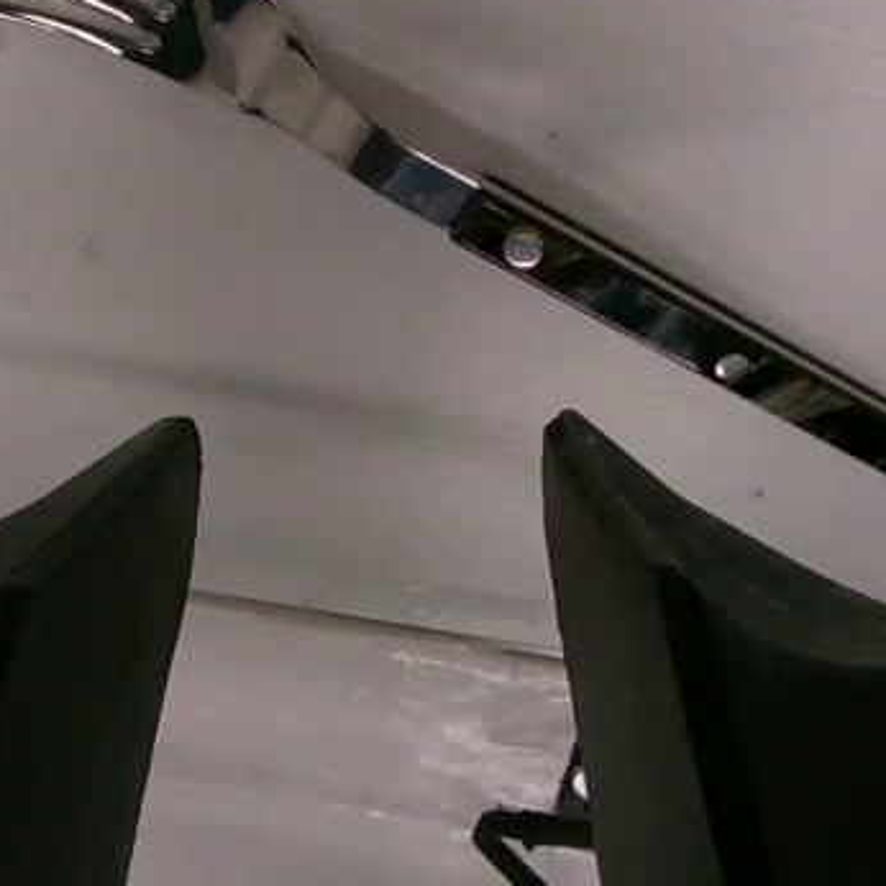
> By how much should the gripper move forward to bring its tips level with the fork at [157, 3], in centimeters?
6.0
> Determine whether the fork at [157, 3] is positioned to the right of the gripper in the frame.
no
